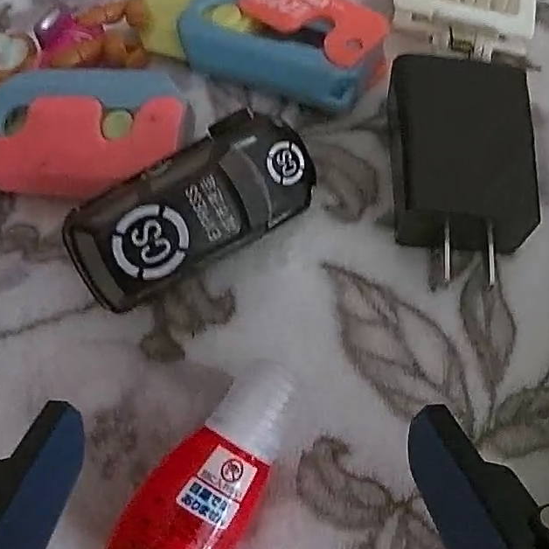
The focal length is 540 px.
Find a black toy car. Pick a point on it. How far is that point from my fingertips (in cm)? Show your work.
Where the fingertips would meet: pixel (245, 412), depth: about 12.9 cm
Black toy car: pixel (193, 208), depth: about 13.2 cm
Ahead = object depth - fingertip depth = 13.2 - 12.9 = 0.3 cm
Right of the fingertips: about -1.3 cm
Down from the fingertips: about -5.0 cm
Distance = sqrt(ahead^2 + right^2 + down^2) = sqrt(0.3^2 + (-1.3)^2 + (-5.0)^2) = 5.2 cm
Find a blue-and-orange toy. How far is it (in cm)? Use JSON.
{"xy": [289, 42], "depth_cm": 16.7}
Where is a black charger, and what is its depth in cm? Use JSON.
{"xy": [464, 156], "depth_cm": 13.2}
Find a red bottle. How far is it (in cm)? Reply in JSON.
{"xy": [198, 523], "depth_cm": 11.4}
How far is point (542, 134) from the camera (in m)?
0.161
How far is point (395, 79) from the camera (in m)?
0.144
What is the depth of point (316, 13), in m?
0.167
